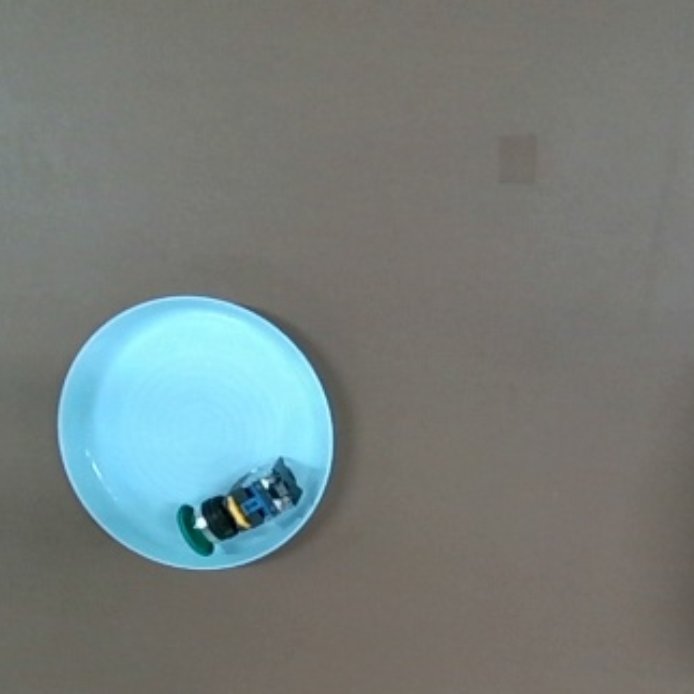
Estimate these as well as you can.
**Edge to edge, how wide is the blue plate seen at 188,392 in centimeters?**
From the image, the width of the blue plate seen at 188,392 is estimated at 18.3 cm.

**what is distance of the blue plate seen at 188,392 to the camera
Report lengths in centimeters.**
The blue plate seen at 188,392 lies at roughly 55.9 cm from the camera.

